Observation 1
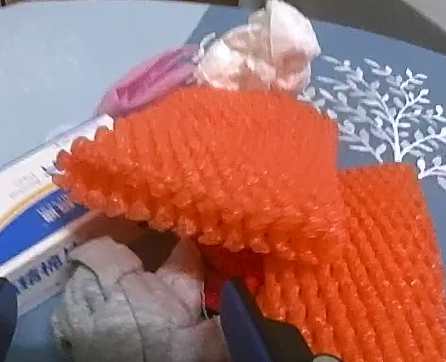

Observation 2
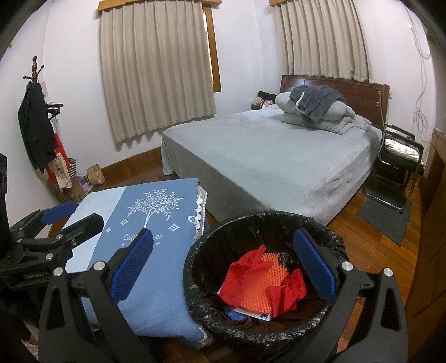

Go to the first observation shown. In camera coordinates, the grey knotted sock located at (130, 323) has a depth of 11.7 centimeters.
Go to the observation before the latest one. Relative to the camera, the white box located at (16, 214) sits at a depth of 15.5 centimeters.
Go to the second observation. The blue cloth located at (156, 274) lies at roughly 32.4 centimeters from the camera.
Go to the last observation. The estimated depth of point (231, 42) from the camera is 213.0 centimeters.
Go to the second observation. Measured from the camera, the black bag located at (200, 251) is 36.1 centimeters away.
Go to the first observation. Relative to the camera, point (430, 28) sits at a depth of 66.1 centimeters.
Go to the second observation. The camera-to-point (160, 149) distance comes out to 228.4 centimeters.
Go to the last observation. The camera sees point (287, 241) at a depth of 43.1 centimeters.
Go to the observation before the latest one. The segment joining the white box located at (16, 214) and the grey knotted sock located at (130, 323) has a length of 7.5 centimeters.
